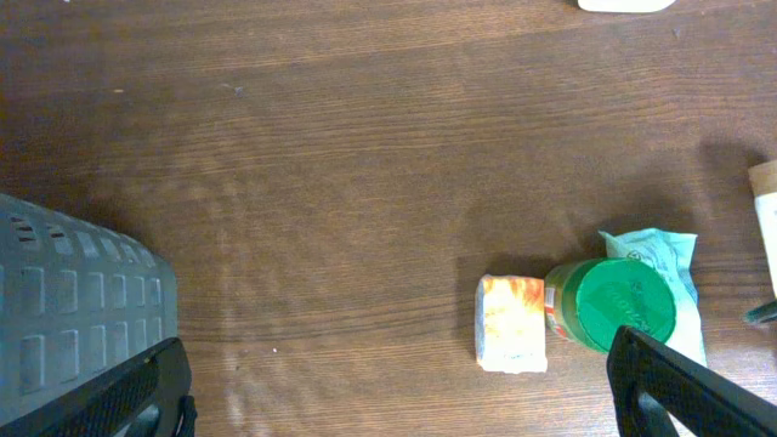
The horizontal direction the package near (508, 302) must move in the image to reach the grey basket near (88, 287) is left.
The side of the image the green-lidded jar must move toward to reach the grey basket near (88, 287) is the left.
